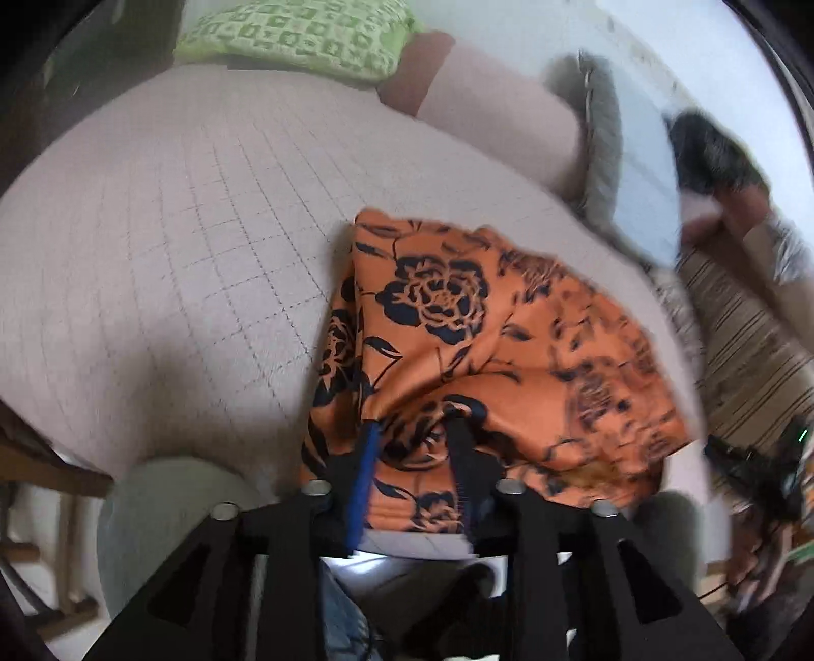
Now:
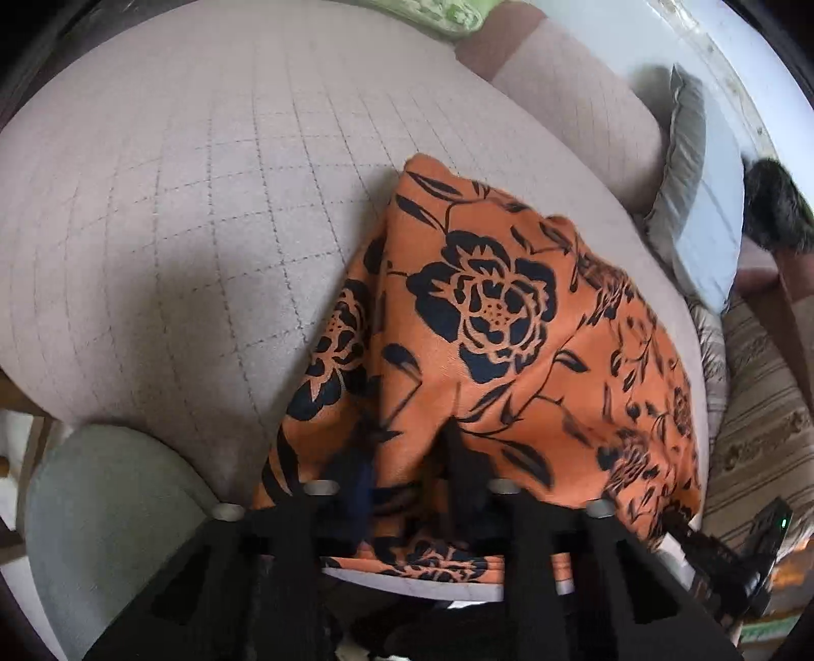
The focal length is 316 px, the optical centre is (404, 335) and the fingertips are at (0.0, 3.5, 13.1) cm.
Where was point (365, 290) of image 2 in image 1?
[347, 313]
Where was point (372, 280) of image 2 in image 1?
[350, 305]
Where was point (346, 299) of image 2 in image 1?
[335, 322]
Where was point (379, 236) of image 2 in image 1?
[348, 276]
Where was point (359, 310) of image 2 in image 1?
[346, 328]
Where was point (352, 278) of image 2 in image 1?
[336, 309]
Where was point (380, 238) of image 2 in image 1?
[350, 276]
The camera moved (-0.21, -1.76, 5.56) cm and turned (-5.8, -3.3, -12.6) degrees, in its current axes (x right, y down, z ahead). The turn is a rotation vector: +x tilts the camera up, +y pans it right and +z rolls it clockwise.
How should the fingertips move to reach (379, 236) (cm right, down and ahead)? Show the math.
Match in image 1: (348, 276)
Lens distortion: small
Corrected for the turn = (348, 276) rotated by (5.8, 3.3, 12.6) degrees = (383, 234)
Shift in x = 383 - 379 = 4 px, too small to triangulate
Estimated depth: about 15.2 cm
Right of the camera: about -1.3 cm
Down from the camera: about -4.9 cm
Offset = (right, down, depth) - fingertips = (-1.3, -4.9, 15.2) - (0.0, 3.5, 13.1) = (-1.3, -8.4, 2.1) cm
Between the fingers? no
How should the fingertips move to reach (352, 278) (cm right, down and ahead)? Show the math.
Match in image 1: (336, 309)
Lens distortion: too large to triangulate
Estimated depth: about 14.2 cm
Right of the camera = (x - centre x) * depth / focal length = (352 - 404) * 14.2 / 316 = -2.3 cm
Down from the camera = (y - centre y) * depth / focal length = (278 - 335) * 14.2 / 316 = -2.6 cm
Offset = (right, down, depth) - fingertips = (-2.3, -2.6, 14.2) - (0.0, 3.5, 13.1) = (-2.3, -6.1, 1.1) cm
Between the fingers? no
